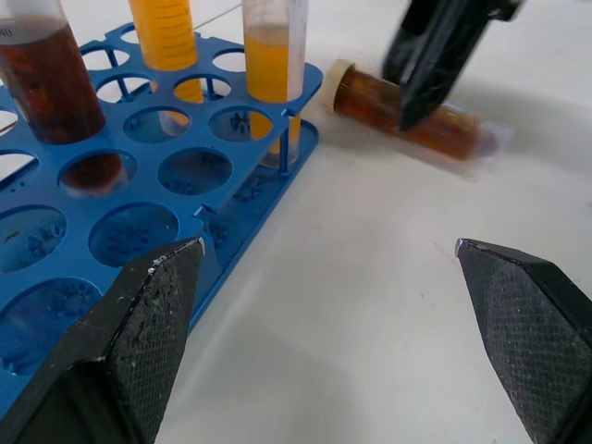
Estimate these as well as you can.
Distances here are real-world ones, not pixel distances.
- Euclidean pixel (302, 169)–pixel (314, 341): 106 millimeters
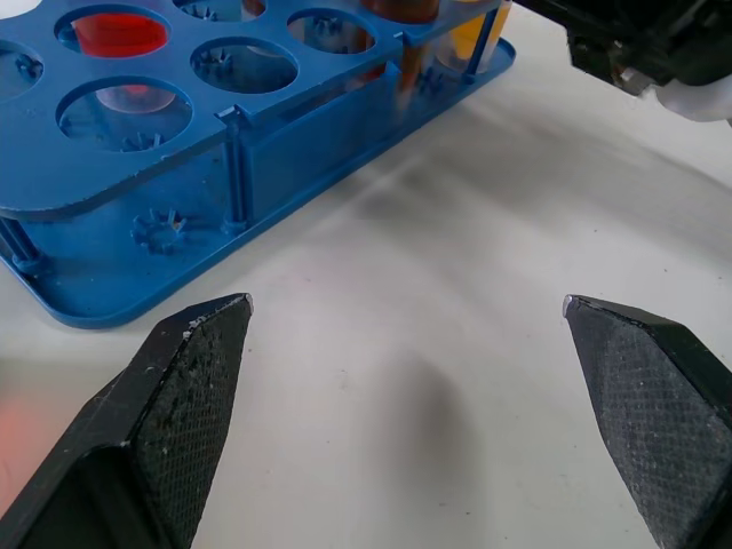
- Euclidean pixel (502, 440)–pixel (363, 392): 40 millimeters
